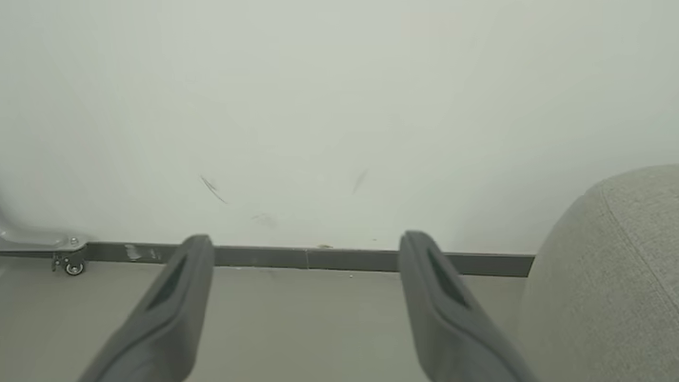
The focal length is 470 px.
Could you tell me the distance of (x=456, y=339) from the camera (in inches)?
3.36

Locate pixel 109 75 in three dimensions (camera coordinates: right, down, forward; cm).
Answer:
(-39.3, -19.8, 80.6)

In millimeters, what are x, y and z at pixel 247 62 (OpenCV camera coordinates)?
(-147, -200, 772)

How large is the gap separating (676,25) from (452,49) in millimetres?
273

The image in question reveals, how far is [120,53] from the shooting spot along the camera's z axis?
78.6 cm

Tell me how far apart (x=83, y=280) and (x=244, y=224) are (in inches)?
15.16

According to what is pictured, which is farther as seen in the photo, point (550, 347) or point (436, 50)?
point (436, 50)

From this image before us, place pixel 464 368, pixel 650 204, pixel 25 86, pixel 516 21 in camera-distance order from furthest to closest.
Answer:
pixel 25 86 → pixel 516 21 → pixel 650 204 → pixel 464 368

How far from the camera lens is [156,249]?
97.0 centimetres

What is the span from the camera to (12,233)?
0.95 meters

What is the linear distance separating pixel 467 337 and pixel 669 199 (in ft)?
1.42

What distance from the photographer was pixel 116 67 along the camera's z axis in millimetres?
798

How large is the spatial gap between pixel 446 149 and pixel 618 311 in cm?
45.1

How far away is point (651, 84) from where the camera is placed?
71.8 cm

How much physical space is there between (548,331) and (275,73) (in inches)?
21.11

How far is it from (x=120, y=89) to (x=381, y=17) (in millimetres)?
450

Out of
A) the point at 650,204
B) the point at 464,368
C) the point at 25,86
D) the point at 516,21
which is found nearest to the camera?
the point at 464,368

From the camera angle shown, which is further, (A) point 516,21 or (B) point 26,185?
(B) point 26,185

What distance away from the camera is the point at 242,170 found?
2.837ft

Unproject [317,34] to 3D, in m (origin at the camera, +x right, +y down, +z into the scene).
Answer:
(-0.035, -0.227, 0.740)

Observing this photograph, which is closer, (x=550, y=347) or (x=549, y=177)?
(x=550, y=347)

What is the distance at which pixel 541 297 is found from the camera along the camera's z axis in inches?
20.44

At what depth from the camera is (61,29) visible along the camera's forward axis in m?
0.78
